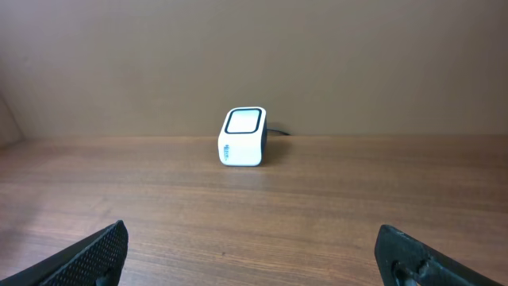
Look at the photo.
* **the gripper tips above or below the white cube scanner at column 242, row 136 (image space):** Below.
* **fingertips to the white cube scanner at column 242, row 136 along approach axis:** 40.0 centimetres.
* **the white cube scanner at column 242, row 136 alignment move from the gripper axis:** Left: 2.1 centimetres; down: 13.1 centimetres.
